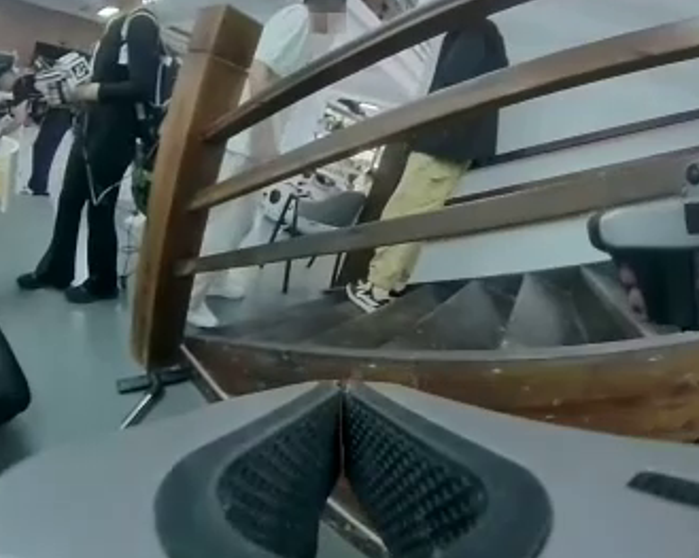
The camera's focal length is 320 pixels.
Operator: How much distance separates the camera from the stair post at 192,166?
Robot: 0.87m
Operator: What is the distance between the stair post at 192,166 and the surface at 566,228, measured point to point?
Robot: 1.78m
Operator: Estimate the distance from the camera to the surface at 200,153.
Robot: 0.87m
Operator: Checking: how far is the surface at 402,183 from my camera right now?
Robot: 1.52m
